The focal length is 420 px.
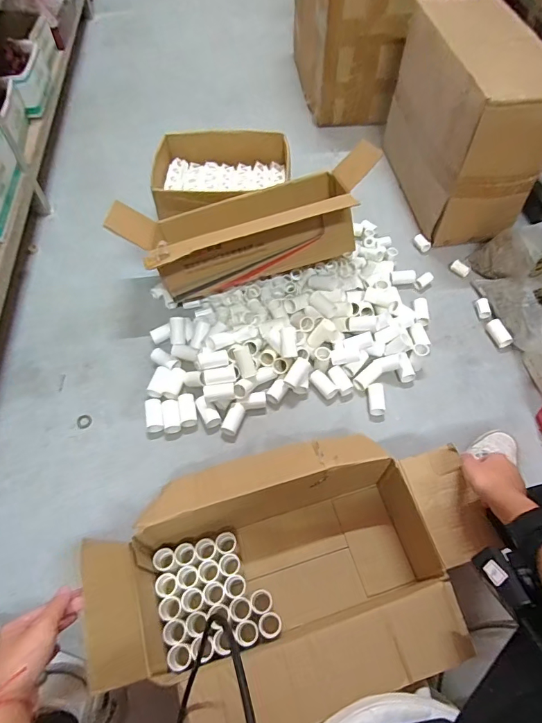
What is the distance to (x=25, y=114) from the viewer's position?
1036mm

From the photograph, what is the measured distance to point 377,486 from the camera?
2.222ft

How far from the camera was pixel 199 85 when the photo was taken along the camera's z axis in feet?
4.15

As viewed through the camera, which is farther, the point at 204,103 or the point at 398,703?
the point at 204,103

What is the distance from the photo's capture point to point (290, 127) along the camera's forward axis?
1229mm

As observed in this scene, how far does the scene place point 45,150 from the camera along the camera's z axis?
109.8cm

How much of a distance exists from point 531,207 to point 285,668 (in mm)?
1083

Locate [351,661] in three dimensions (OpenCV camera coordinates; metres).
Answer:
(0.089, 0.335, 0.445)

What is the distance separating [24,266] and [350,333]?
0.73 m

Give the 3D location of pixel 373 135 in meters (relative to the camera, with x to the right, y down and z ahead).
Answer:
(0.290, -0.630, 1.213)

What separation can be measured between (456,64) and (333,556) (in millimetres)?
885

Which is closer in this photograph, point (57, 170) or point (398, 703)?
point (398, 703)

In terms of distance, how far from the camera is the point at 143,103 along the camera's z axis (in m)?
1.22

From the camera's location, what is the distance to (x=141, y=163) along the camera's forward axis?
3.687 feet

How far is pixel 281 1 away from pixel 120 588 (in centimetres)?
186.3

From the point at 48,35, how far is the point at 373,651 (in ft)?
4.98

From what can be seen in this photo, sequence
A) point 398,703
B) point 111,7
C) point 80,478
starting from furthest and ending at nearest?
point 111,7, point 80,478, point 398,703

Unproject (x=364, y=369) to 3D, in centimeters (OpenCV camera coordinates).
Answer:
(18.2, 1.7, 80.3)

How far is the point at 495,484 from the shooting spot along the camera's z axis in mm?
445

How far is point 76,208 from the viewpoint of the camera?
1066mm

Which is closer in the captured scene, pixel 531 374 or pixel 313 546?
pixel 313 546

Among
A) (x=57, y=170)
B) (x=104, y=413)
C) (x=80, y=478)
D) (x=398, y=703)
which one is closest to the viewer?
(x=398, y=703)

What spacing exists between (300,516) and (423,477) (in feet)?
0.70
